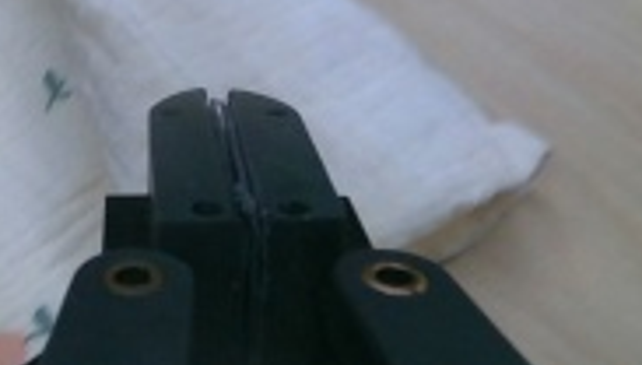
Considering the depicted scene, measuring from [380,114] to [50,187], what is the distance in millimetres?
88

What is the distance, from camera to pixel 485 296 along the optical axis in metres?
0.186

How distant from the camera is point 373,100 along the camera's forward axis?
7.91 inches

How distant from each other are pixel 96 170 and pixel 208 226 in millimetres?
132

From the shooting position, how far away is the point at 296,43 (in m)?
0.219

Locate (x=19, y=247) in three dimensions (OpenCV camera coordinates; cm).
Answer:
(-7.7, 1.7, 18.7)

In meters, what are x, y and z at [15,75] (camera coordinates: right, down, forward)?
(-0.093, -0.032, 0.220)

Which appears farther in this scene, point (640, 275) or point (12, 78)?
point (12, 78)

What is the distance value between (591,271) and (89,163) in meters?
0.124

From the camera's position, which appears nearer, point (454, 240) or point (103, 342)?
point (103, 342)

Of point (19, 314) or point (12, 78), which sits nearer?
point (19, 314)

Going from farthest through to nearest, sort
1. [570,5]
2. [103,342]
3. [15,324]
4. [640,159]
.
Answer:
[570,5] > [640,159] > [15,324] > [103,342]

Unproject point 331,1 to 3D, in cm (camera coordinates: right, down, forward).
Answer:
(0.3, -5.4, 23.0)

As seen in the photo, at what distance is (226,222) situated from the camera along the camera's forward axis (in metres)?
0.077

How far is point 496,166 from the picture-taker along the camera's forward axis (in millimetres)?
189

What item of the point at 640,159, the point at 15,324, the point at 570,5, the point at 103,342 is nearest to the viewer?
the point at 103,342

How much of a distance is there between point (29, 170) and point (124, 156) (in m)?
0.029

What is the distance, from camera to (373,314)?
6.8 centimetres

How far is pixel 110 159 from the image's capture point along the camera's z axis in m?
0.197

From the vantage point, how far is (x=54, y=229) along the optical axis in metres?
0.189

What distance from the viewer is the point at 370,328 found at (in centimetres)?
6.6
